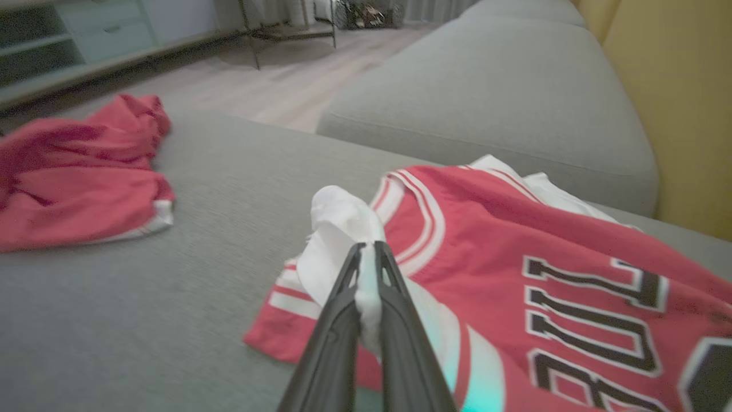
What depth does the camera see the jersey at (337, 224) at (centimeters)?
14.4cm

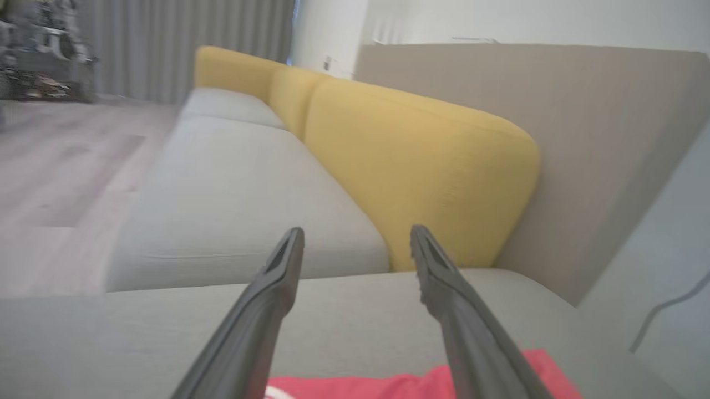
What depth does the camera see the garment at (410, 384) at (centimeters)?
27.5cm

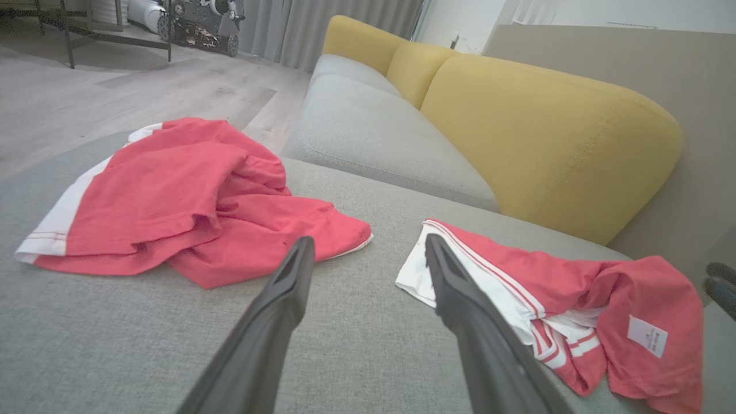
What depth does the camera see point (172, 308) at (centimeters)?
18.4cm

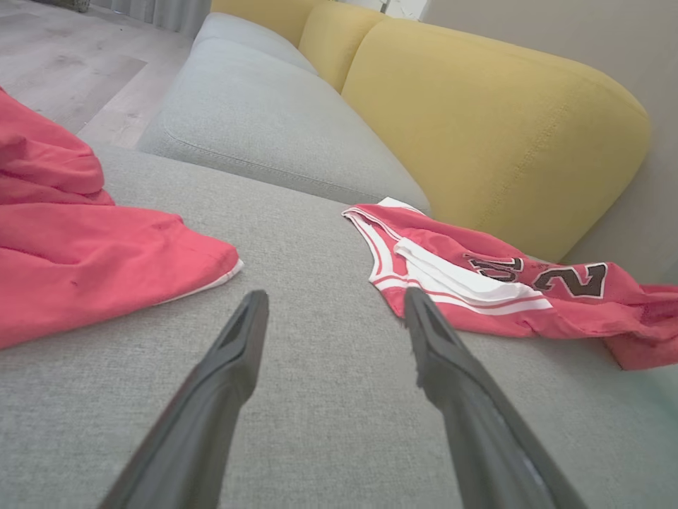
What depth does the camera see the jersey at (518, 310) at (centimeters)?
32.3cm

